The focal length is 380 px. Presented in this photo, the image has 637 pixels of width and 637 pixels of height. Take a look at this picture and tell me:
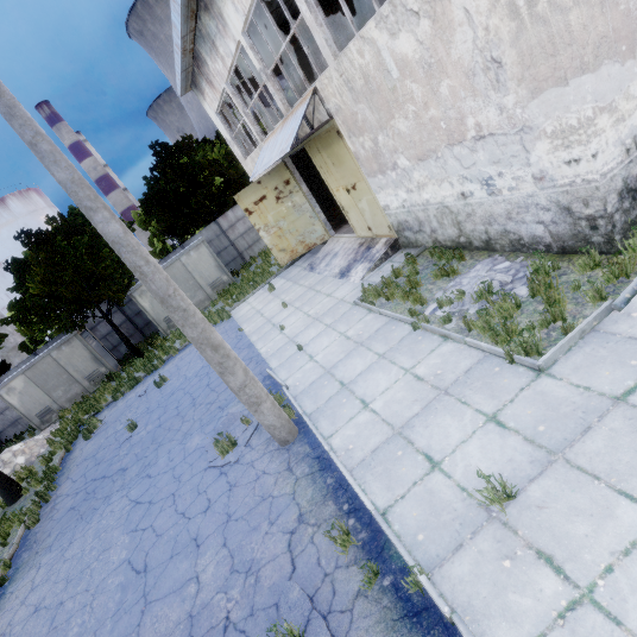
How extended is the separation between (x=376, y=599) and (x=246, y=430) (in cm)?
502

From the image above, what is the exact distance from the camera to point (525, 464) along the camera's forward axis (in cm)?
457

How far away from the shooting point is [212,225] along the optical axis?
25.9m

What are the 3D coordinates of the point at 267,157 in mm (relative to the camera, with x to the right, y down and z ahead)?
(-1844, -5704, 13613)

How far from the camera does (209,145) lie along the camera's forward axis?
1091 inches

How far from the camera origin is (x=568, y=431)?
4617 millimetres

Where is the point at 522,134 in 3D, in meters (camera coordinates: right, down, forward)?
(3.36, -3.04, 6.64)

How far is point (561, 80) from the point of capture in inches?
221

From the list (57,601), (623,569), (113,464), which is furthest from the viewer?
(113,464)

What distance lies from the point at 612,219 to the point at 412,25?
4.71m

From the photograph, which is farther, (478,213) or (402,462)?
(478,213)

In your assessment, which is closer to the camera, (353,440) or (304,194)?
(353,440)

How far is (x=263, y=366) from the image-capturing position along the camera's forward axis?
11.1 m

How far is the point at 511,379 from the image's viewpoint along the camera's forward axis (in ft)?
18.8

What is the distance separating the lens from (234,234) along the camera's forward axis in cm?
2658

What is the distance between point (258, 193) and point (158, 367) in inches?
370

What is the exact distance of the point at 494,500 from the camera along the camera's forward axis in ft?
13.7

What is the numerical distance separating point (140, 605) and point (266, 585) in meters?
2.64

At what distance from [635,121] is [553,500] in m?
5.78

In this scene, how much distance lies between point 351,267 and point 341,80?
570 centimetres

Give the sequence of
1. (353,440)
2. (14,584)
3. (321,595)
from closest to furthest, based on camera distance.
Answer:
1. (321,595)
2. (353,440)
3. (14,584)

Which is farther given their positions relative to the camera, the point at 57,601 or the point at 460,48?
the point at 57,601

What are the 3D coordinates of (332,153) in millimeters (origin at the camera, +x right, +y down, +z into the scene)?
(388, -5209, 12291)
